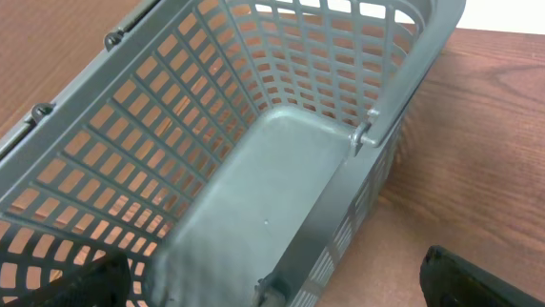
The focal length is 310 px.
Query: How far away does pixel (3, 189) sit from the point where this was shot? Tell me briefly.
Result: 0.277 metres from the camera.
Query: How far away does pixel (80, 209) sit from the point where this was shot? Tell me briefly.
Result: 0.342 metres from the camera.
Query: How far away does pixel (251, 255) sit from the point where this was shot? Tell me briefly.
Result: 0.430 metres from the camera.
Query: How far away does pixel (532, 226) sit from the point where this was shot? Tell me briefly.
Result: 0.364 metres from the camera.
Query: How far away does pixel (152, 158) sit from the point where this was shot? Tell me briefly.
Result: 0.405 metres from the camera.
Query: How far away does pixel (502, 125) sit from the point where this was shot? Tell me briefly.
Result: 0.432 metres from the camera.
